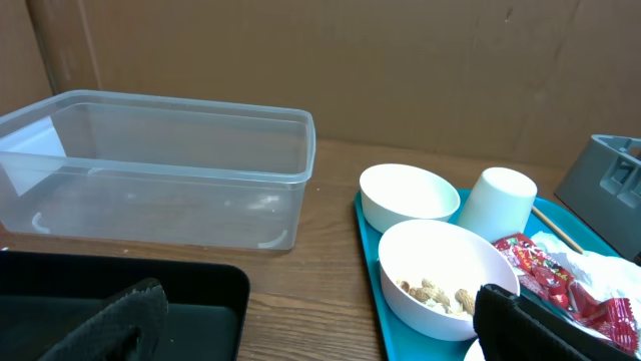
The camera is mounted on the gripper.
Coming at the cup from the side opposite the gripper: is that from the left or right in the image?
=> right
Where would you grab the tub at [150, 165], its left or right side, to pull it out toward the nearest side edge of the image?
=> left
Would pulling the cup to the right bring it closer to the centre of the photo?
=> no
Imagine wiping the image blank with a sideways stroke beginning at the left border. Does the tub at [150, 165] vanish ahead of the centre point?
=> yes
